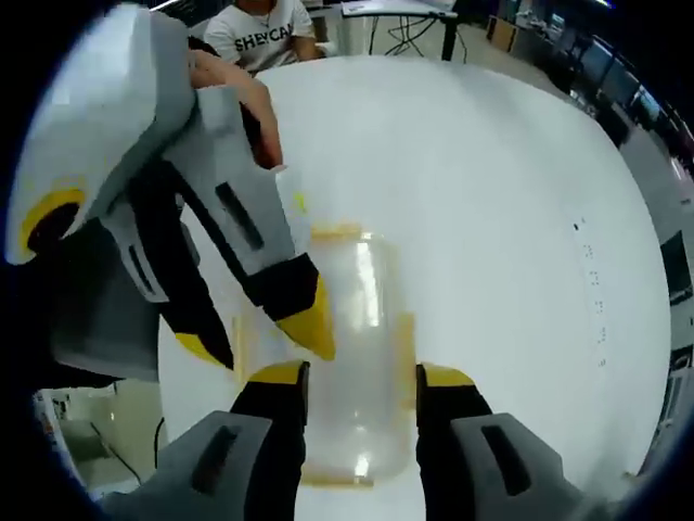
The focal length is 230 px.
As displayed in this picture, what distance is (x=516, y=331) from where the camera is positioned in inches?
7.41

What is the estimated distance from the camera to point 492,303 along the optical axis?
0.656 feet

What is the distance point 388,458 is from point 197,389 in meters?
0.214

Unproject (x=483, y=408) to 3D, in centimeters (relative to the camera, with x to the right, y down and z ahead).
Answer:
(4.6, 5.2, 6.2)

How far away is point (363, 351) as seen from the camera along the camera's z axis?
0.639 ft

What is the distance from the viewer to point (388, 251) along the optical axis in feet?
0.732

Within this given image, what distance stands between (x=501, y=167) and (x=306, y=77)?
42.1 cm

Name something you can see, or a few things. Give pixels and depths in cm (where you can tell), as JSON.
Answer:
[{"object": "seated person", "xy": [260, 26]}, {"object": "clear plastic container", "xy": [363, 293]}, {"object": "white table", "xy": [500, 216], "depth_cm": 23.0}]

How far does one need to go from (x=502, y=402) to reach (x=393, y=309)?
0.155 metres

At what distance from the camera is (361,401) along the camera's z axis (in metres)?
0.180

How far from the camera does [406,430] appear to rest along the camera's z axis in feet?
0.549

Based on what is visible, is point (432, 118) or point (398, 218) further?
point (432, 118)

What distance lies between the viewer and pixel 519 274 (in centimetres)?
20.7

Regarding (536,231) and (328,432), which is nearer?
(328,432)

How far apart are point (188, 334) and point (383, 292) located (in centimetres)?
16.4

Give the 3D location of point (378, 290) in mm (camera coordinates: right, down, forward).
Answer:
(22, 24, 212)

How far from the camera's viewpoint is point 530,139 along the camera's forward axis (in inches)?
10.98

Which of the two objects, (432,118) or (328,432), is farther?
(432,118)
